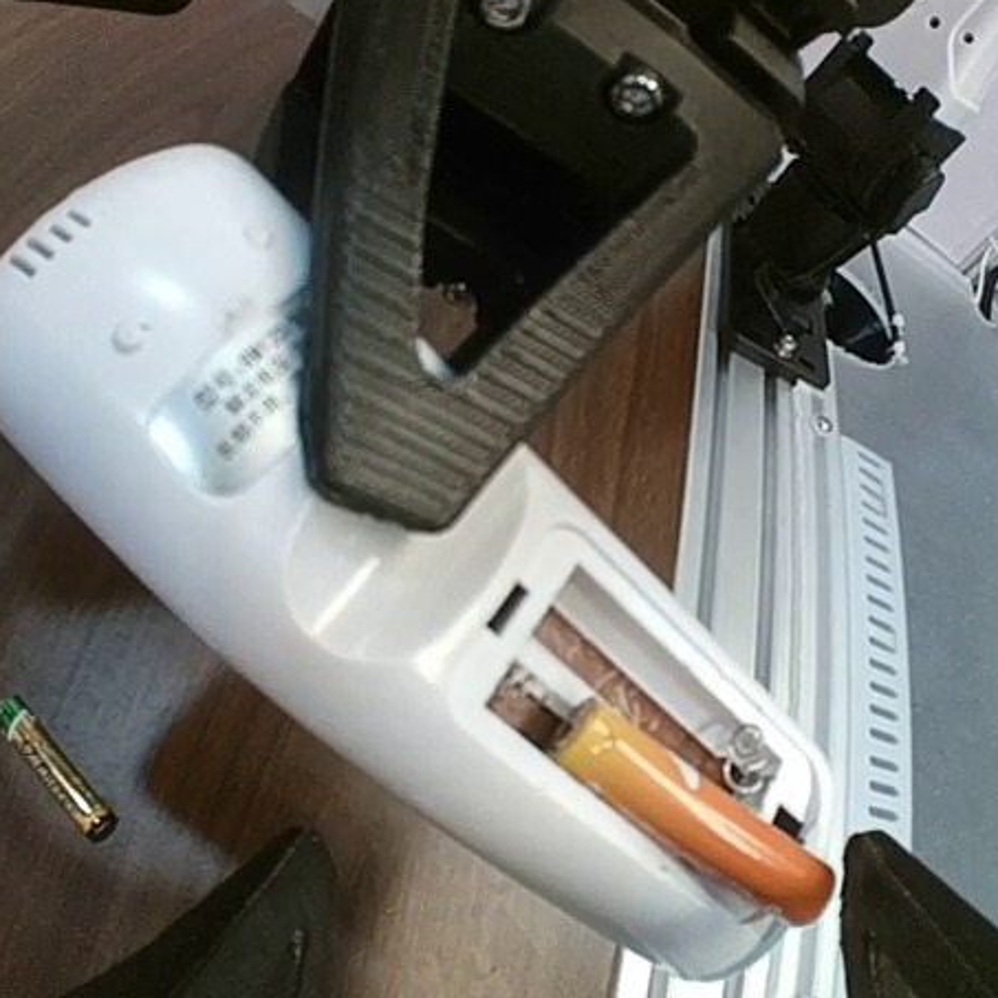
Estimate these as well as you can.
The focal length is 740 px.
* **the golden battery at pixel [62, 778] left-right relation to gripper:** left
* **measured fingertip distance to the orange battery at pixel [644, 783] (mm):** 23
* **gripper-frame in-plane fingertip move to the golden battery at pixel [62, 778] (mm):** left 134, down 42
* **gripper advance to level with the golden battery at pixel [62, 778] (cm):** 4.1
